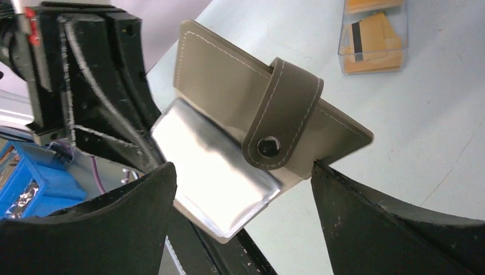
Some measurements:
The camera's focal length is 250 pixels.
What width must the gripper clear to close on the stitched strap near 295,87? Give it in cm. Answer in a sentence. The estimated width of the stitched strap near 295,87 is 2.5 centimeters.
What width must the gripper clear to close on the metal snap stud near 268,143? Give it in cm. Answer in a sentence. The estimated width of the metal snap stud near 268,143 is 1.2 centimeters.
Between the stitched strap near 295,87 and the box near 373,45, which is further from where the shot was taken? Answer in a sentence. Comparing the box near 373,45 with the stitched strap near 295,87, the object at greater depth is the box.
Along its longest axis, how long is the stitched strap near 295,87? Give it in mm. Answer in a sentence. The true length of the stitched strap near 295,87, not its pixel size, is 56 millimeters.
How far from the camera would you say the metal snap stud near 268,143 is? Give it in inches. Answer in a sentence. From the lens, the metal snap stud near 268,143 is about 5.1 inches away.
